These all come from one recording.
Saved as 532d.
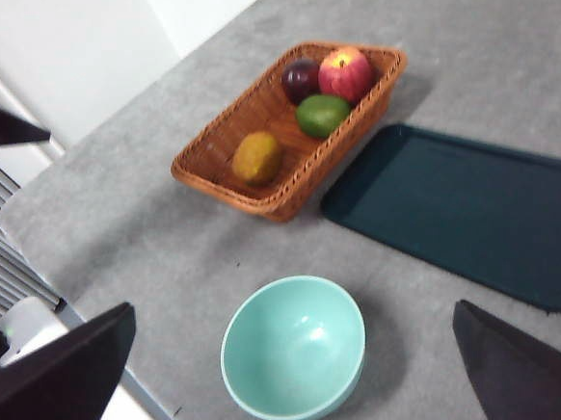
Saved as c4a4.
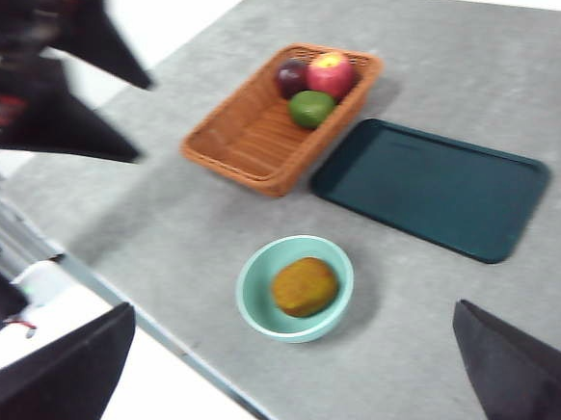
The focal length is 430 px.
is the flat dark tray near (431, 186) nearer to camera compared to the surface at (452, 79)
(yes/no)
Yes.
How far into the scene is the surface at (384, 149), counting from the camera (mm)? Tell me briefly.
612mm from the camera.
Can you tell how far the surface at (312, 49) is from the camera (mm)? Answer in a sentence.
That's 708mm.
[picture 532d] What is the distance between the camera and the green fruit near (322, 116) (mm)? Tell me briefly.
Somewhere near 523mm.
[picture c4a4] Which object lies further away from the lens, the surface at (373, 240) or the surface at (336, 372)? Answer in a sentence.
That's the surface at (373, 240).
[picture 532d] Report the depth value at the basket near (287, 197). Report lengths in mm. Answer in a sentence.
I'd estimate 449mm.
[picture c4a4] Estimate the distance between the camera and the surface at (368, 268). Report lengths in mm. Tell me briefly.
503mm, roughly.
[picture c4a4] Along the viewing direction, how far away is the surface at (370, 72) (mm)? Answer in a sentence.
I'd estimate 634mm.
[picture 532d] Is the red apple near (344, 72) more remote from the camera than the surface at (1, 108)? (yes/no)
Yes.
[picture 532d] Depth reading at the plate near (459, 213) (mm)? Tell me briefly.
Somewhere near 431mm.
